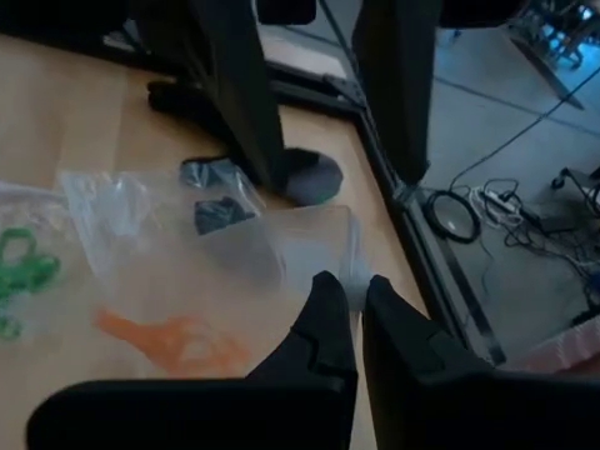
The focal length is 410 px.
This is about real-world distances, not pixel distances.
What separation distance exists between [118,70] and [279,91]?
0.627 feet

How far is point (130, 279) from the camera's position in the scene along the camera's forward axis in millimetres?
304

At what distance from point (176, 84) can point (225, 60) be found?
1.282 feet

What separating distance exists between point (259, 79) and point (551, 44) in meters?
5.53

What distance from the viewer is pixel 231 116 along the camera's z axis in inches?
4.37

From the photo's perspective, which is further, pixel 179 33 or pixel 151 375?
pixel 151 375

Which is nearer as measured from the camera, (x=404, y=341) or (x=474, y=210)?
(x=404, y=341)

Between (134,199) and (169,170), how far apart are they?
0.05m

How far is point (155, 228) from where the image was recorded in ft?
1.11

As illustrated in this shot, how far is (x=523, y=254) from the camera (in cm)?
188.5

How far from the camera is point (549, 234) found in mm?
2065

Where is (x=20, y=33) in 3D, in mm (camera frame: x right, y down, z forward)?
(-288, -198, 424)

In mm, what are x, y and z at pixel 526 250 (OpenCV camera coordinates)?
(1093, 123, 1923)

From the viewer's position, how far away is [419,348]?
6.6 centimetres

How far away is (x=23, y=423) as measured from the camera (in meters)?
0.23

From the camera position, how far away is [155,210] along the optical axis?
0.35 meters

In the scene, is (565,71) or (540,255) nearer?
(540,255)

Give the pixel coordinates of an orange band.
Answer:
(163, 338)
